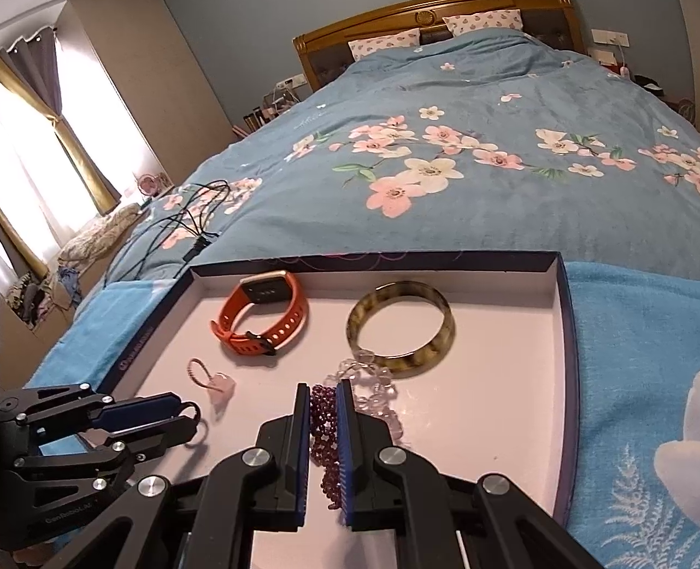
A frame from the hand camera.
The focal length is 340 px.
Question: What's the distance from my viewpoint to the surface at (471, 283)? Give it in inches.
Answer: It's 7.4 in away.

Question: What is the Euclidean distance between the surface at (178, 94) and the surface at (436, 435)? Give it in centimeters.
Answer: They're about 288.1 cm apart.

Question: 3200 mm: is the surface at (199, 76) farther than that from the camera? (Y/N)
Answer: N

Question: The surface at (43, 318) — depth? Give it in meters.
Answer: The camera is 1.353 m from the surface at (43, 318).

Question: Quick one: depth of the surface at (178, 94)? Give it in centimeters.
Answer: Its depth is about 210.8 cm.

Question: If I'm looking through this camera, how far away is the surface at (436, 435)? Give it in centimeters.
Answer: 14.1 cm.

